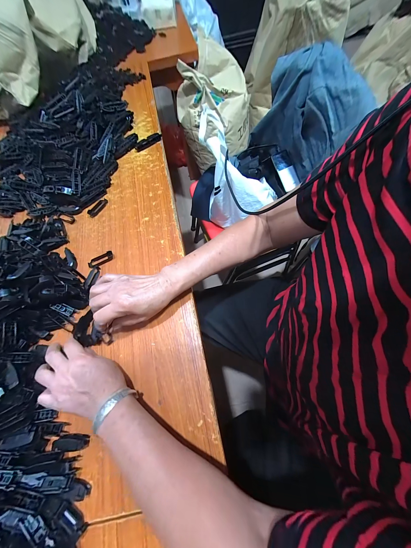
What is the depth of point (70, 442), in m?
0.291
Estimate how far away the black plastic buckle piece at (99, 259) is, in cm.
42.8
